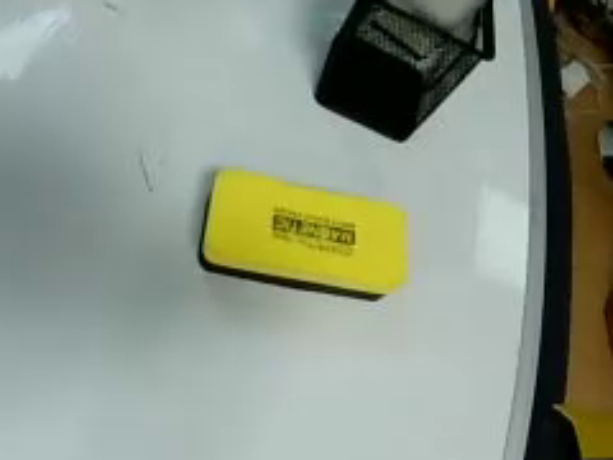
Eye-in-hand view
Operator: the yellow eraser located at <279, 233>, width
Report lengths in inches.
Robot: 2.1
Operator: Compute the depth of the yellow eraser located at <279, 233> in camera coordinates. Report lengths in inches.
Robot: 10.8
Operator: How long do you think the yellow eraser located at <279, 233> is? Report lengths in inches.
Robot: 4.2
